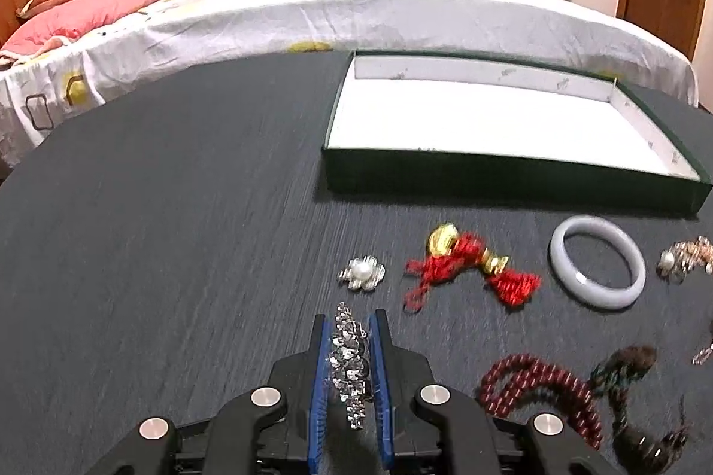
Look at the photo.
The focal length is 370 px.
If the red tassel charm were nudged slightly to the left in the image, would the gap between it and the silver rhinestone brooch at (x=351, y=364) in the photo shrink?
yes
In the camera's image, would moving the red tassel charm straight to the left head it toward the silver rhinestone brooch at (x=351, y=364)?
yes
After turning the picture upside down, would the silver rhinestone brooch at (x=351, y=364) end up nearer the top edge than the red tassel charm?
yes
